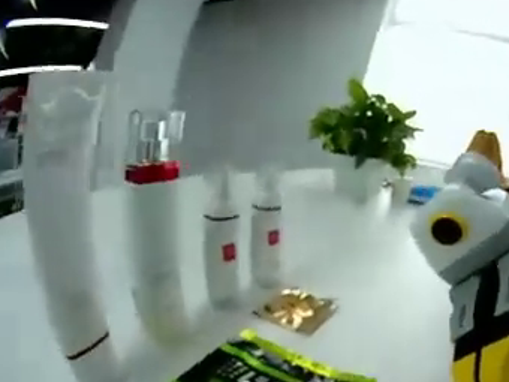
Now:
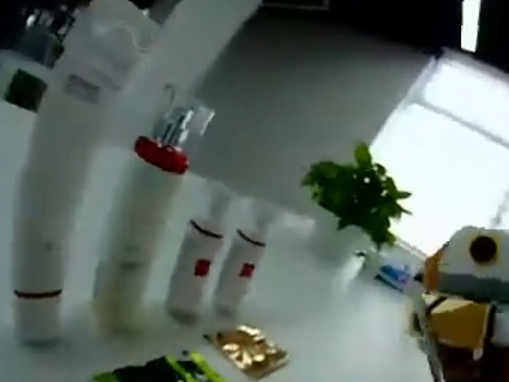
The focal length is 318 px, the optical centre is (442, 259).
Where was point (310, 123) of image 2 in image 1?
[297, 81]
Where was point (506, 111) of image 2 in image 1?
[489, 6]
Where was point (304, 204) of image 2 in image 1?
[318, 156]
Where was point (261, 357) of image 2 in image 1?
[310, 312]
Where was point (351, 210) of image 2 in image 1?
[363, 146]
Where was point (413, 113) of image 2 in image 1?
[395, 34]
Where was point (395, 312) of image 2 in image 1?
hidden
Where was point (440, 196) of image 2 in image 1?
[450, 105]
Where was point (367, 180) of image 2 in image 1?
[370, 113]
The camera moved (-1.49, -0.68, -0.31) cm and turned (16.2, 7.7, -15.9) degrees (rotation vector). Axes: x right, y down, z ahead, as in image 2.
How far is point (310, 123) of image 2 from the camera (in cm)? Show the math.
In image 1: (297, 81)
Lens distortion: too large to triangulate
Depth by eye ~ 245.5 cm
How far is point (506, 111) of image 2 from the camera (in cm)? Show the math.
In image 1: (489, 6)
Lens distortion: too large to triangulate
Depth by eye ~ 255.6 cm
